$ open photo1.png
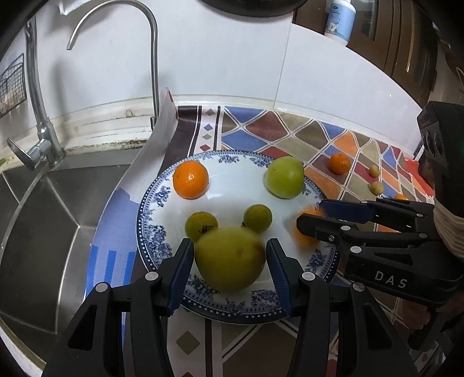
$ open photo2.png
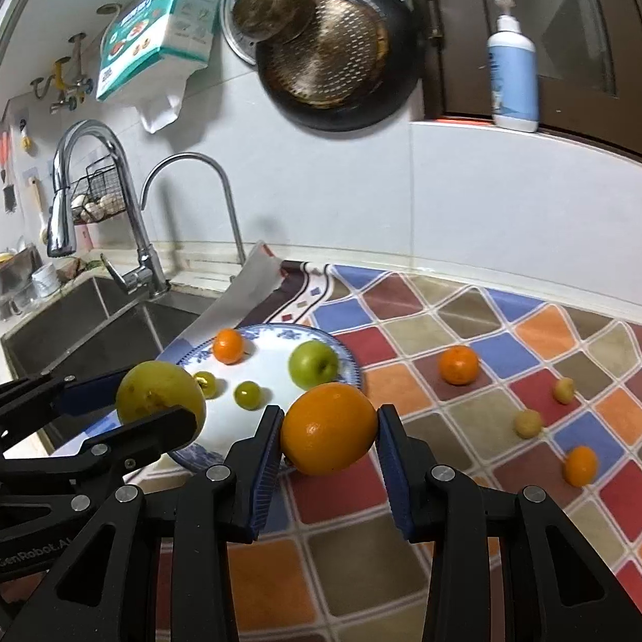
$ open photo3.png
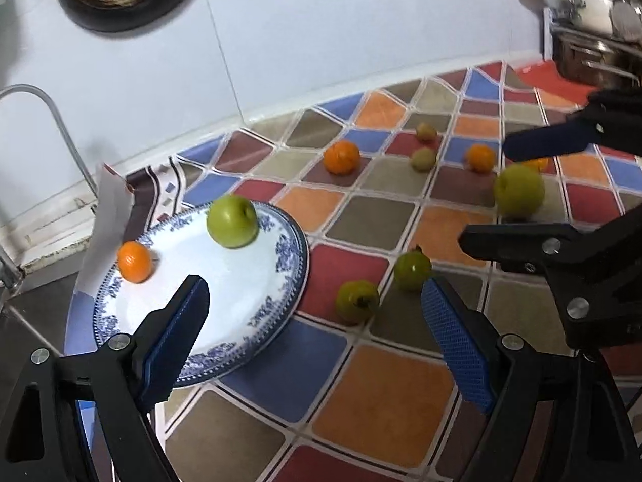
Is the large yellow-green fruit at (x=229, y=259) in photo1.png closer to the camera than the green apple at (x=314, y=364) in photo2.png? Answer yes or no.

yes

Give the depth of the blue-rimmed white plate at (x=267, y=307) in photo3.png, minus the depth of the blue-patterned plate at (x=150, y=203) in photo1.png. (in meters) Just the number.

0.042

